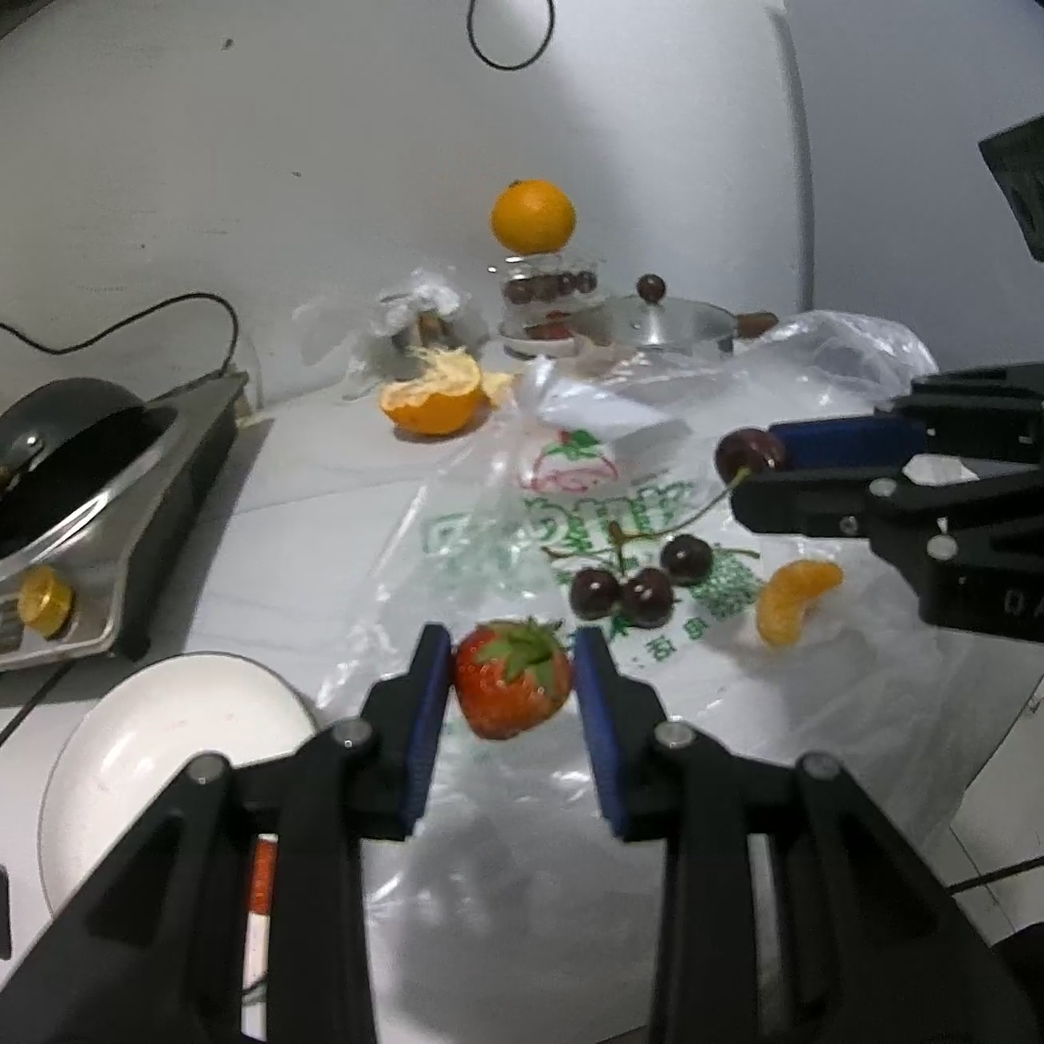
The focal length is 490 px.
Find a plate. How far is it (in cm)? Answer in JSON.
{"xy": [180, 708], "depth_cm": 20.7}
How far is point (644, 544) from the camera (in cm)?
28.3
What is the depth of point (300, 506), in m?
0.382
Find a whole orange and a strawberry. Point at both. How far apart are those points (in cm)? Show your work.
Whole orange: at (532, 219), depth ≈ 45.2 cm
Strawberry: at (510, 668), depth ≈ 11.1 cm
Gap in the image plane ≈ 35.2 cm
Depth gap = 45.2 − 11.1 = 34.1 cm
Total distance = √(gap in the image plane² + depth gap²) = √(35.2² + 34.1²) = 49.0 cm
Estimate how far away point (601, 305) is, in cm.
45.6
